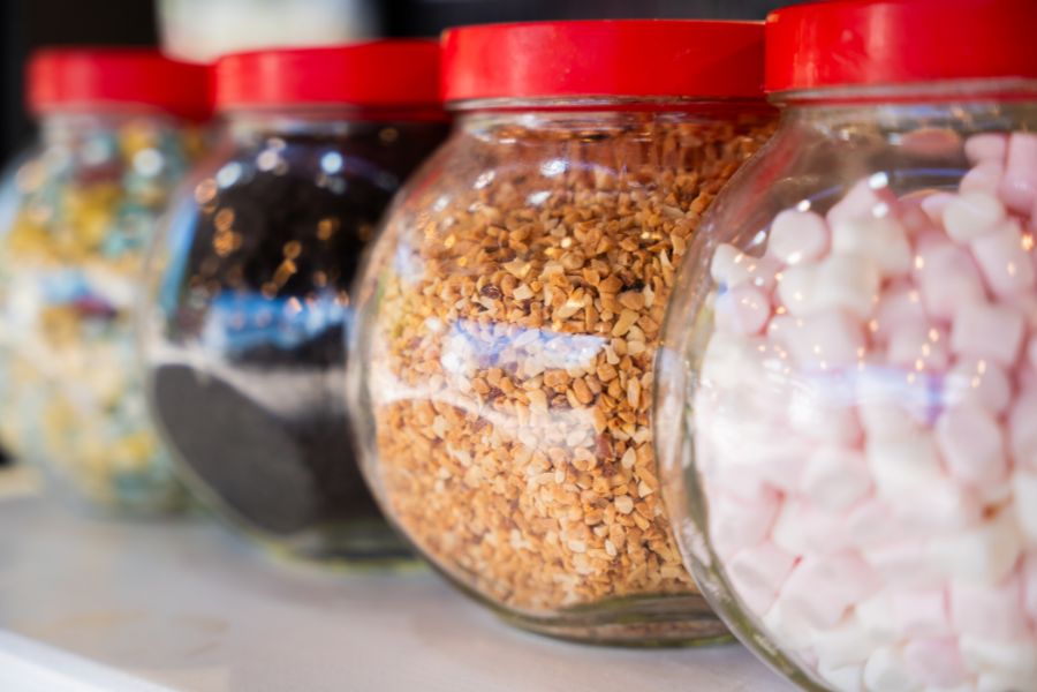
[INFO] est. distance the surface at x=14, y=270 to the jar containing chopped nut seen at x=551, y=316 (cm): 22.2
[INFO] est. distance the surface at x=354, y=145 to the red lid seen at x=604, y=59 (cm): 11.2
[INFO] est. distance the white marshmallow seen at x=979, y=550 to the pink marshmallow seen at x=938, y=509 (cm): 1.1
[INFO] est. distance the surface at x=840, y=75 to the surface at x=978, y=80 (cm): 2.7
[INFO] the pink marshmallow seen at x=938, y=509/the jar containing chopped nut seen at x=551, y=316 closer to camera: pink marshmallow
[INFO] the red lid seen at x=604, y=59 depth estimate (cm): 42.7
